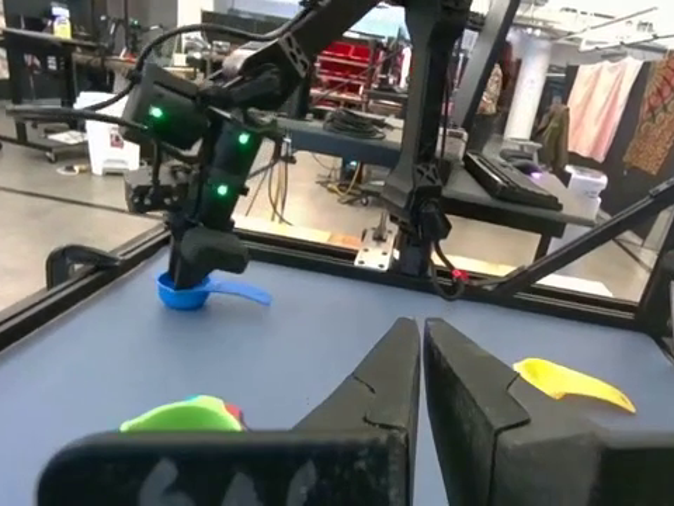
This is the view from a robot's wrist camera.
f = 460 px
[INFO] lens-to-spot at pixel x=58, y=425 distance: 379mm
[INFO] measured depth of the spot at pixel x=288, y=127: 1104mm
[INFO] farther from lens, the spot at pixel x=504, y=280 or the spot at pixel x=27, y=141: The spot at pixel x=27, y=141
[INFO] closer: the spot at pixel x=28, y=406 or the spot at pixel x=108, y=255: The spot at pixel x=28, y=406
[INFO] depth reading for the spot at pixel x=214, y=96: 465mm
